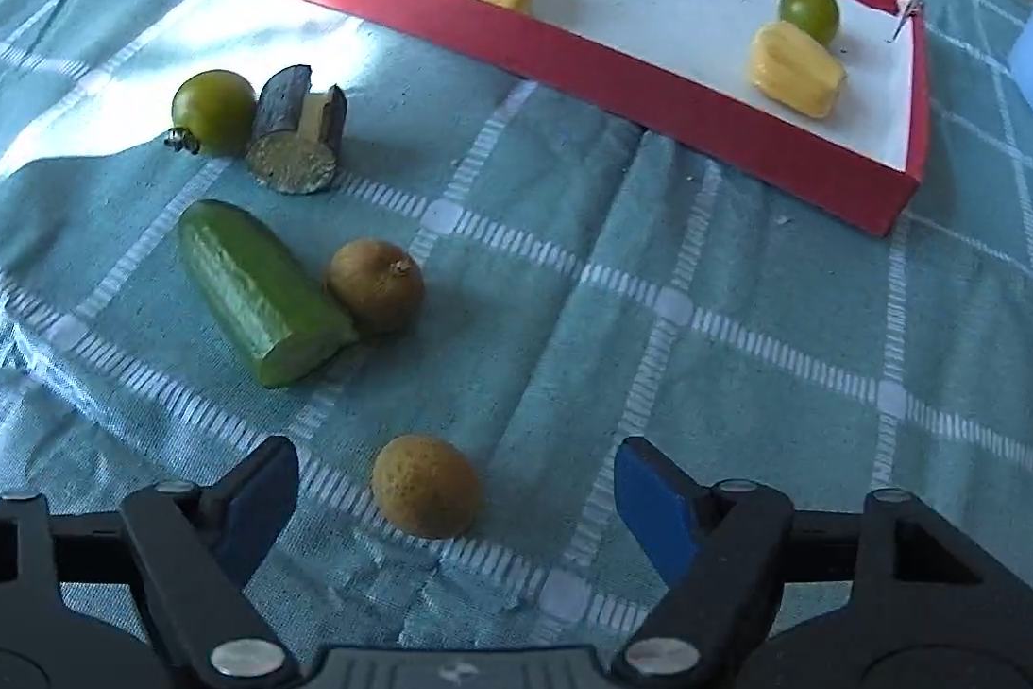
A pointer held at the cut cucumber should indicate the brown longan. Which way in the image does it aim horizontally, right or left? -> right
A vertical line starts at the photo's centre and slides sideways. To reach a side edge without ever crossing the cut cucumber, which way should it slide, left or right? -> right
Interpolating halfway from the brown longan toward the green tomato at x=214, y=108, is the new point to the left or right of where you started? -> left
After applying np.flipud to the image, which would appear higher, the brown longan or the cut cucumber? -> the brown longan
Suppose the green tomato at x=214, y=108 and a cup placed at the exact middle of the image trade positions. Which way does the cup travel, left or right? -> left
